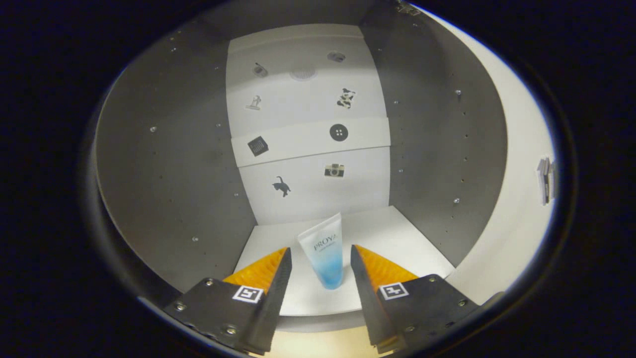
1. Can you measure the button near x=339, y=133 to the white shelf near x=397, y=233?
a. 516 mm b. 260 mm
b. 260 mm
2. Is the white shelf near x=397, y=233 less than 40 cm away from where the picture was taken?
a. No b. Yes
b. Yes
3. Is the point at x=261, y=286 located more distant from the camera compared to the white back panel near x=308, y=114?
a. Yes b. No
b. No
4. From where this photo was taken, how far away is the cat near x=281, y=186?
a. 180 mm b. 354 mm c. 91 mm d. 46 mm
b. 354 mm
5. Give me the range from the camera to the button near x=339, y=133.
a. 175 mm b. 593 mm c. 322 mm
c. 322 mm
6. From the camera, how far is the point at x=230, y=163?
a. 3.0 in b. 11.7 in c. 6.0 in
b. 11.7 in
